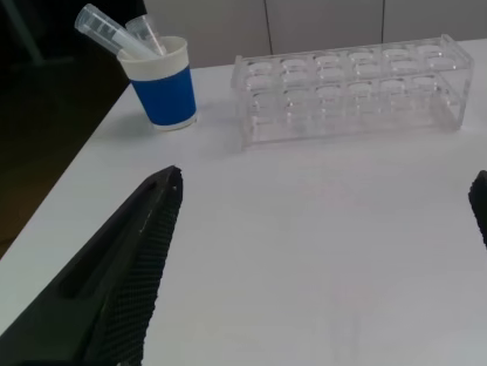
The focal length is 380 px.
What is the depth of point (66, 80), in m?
2.710
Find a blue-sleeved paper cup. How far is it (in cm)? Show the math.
Pixel: (160, 76)
Opposite edges: (155, 59), (178, 128)
Apparent span = sqrt((178 - 155)^2 + (128 - 59)^2) = 73 px
True span ≈ 8.6 cm
Depth = focal length * true span / apparent span = 380 * 8.6 / 73 = 44.8 cm
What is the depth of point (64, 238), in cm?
33.7
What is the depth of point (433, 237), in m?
0.296
